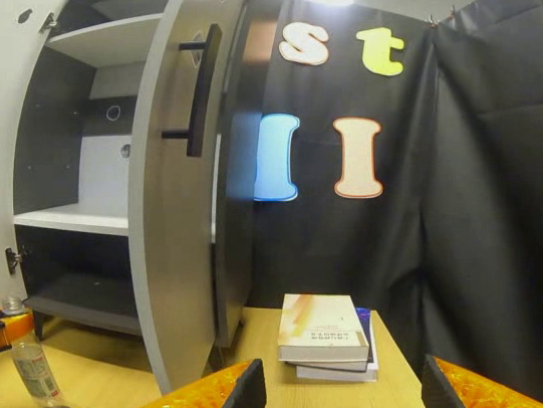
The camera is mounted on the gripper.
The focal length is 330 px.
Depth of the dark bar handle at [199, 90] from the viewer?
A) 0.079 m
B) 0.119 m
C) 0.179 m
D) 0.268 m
D
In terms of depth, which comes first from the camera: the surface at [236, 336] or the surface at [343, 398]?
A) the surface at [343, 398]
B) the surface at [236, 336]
A
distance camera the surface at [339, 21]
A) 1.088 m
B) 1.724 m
A
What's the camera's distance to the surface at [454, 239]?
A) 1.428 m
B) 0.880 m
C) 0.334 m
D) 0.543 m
B
